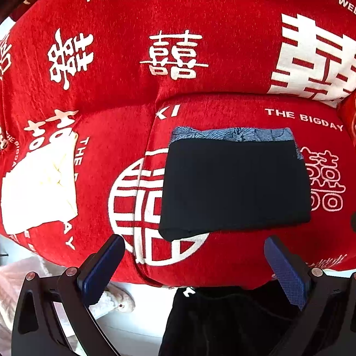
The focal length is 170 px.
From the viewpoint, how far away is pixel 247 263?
310mm

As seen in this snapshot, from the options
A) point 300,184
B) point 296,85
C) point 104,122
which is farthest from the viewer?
point 104,122

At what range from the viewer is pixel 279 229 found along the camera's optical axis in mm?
307

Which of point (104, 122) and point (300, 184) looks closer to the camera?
point (300, 184)

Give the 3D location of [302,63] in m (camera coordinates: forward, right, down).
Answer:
(0.300, 0.348, -0.343)

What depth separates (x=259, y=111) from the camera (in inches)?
16.76

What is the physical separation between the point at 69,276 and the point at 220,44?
1.647 ft

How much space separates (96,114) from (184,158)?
0.43 m

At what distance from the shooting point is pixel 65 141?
0.51 meters

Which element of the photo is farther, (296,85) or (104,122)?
(104,122)

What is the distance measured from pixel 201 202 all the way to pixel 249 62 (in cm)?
39.0

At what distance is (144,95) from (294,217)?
52.9 cm

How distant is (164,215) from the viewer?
0.968ft

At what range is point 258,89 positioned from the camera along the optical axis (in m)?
0.41

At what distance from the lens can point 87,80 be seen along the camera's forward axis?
419 mm

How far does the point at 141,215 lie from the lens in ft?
1.28

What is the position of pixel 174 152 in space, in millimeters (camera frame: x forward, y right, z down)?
(321, -7, -49)
